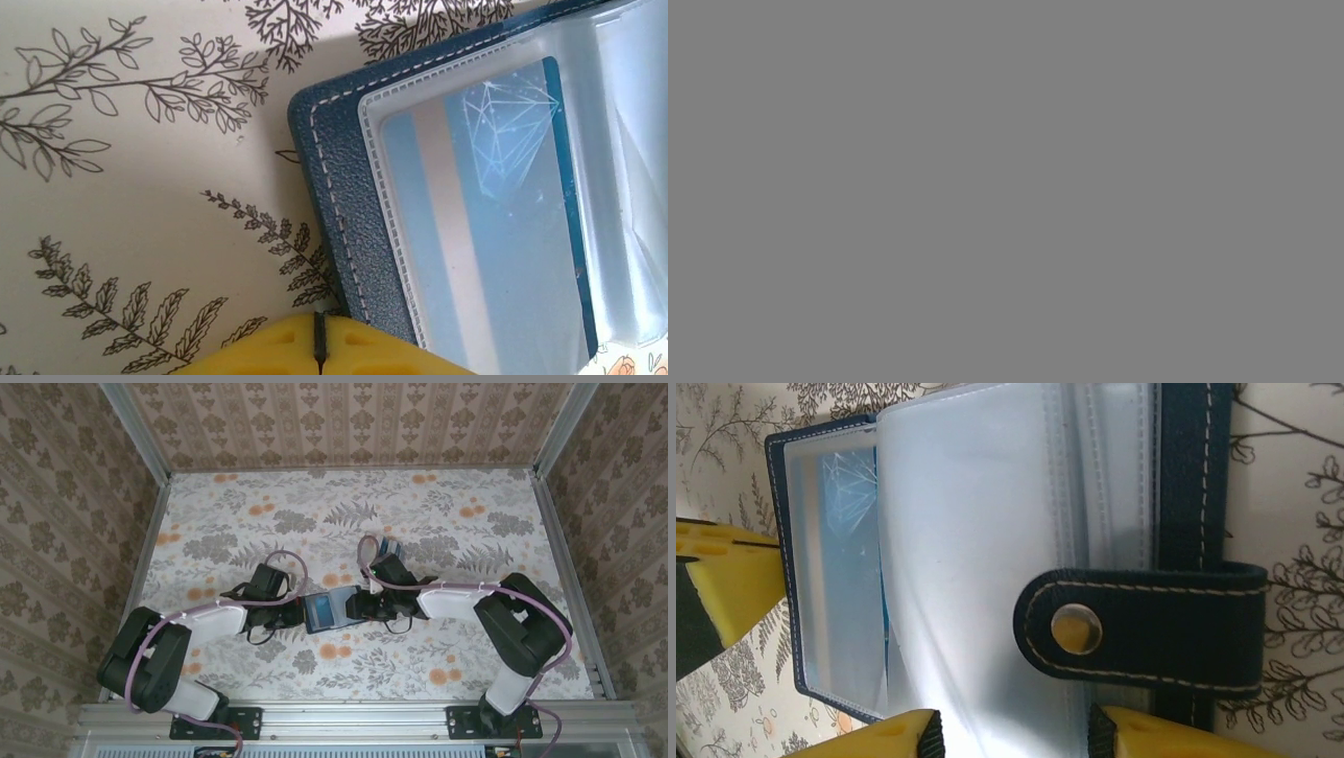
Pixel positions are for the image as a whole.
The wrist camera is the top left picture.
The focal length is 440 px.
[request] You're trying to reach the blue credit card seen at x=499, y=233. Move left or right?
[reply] It's right for the blue credit card seen at x=499, y=233.
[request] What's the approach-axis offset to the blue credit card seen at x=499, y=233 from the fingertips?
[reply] The blue credit card seen at x=499, y=233 is 0.6 inches ahead.
